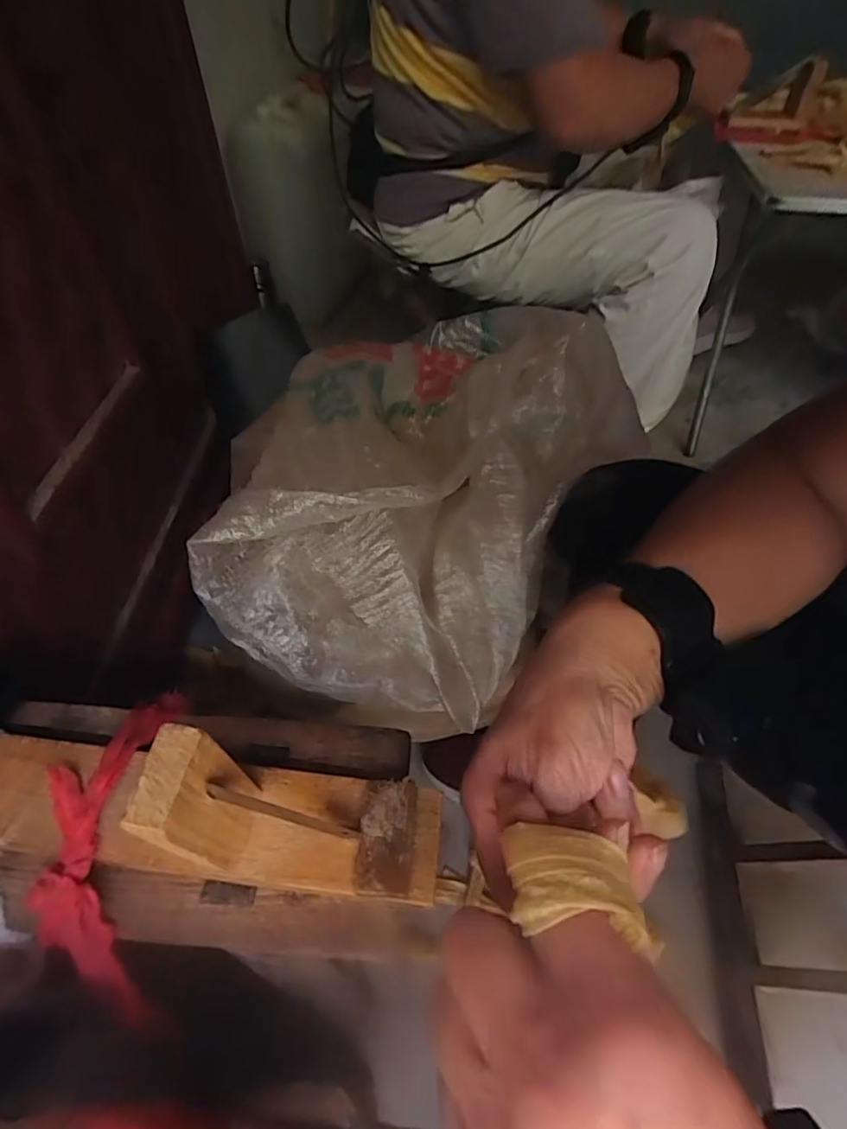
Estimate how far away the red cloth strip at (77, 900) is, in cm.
32.1
